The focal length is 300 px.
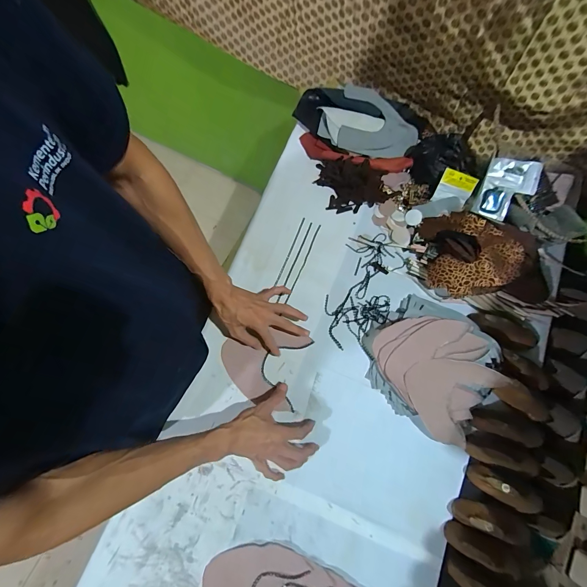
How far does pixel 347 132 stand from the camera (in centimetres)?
71.8

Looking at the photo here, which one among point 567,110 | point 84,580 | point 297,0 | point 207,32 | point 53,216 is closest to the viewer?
point 53,216

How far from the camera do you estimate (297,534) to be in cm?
54.0

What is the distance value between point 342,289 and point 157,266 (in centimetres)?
39.9

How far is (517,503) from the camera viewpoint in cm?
52.6

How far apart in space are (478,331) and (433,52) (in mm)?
578

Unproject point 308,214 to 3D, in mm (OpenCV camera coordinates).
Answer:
(36, -183, 695)

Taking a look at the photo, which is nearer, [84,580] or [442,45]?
[84,580]

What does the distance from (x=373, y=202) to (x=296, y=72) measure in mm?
445

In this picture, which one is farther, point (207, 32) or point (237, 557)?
point (207, 32)

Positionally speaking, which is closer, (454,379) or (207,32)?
(454,379)

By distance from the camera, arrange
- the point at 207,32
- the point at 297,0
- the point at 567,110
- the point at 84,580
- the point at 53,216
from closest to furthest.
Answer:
the point at 53,216 → the point at 84,580 → the point at 567,110 → the point at 297,0 → the point at 207,32

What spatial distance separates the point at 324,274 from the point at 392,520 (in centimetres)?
48.4

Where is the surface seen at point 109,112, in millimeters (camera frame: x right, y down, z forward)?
(-175, -173, 286)

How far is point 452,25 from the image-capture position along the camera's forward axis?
560mm

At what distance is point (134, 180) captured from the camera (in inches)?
14.48

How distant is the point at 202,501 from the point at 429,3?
993 millimetres

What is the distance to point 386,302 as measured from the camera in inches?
25.38

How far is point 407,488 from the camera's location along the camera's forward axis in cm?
56.6

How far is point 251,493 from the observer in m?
0.554

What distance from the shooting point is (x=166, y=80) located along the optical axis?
3.817 ft

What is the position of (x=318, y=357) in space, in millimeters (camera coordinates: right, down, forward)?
(52, 131, 614)

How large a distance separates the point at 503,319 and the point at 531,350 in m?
0.103
